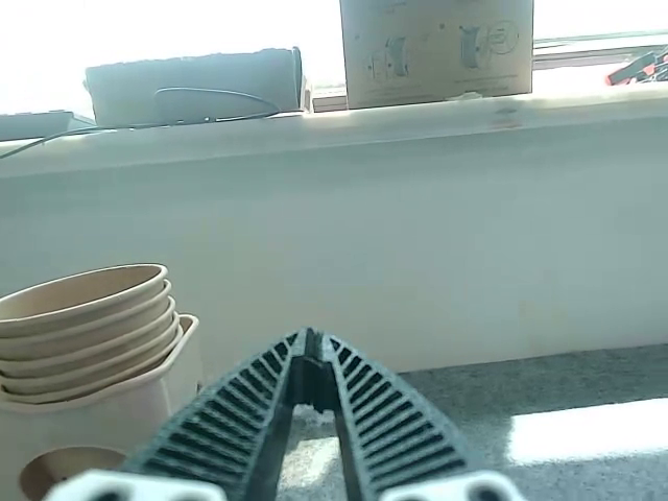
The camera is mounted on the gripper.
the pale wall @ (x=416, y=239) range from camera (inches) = 19.0
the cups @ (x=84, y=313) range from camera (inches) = 7.0
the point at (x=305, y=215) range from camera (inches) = 18.5
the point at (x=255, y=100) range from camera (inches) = 16.3
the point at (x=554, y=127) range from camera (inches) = 18.2
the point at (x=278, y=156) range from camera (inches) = 18.0
